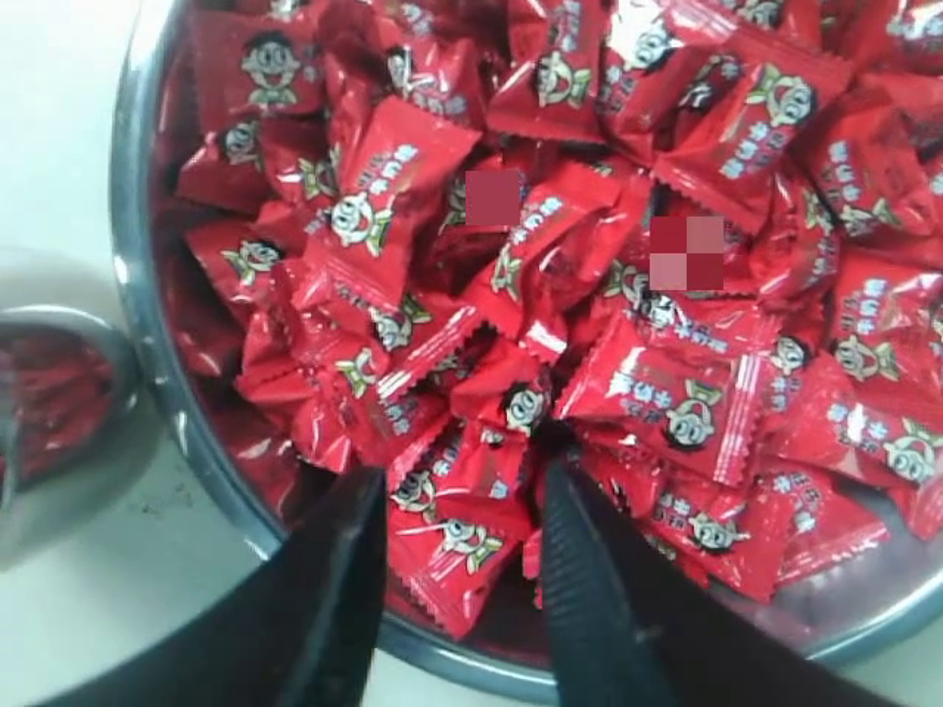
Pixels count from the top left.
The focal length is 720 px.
The in-plane displacement between the gripper axis and the steel bowl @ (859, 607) amounts to 9.4cm right and 5.3cm down.
To be level with the steel bowl, the gripper must still advance 3.7cm.
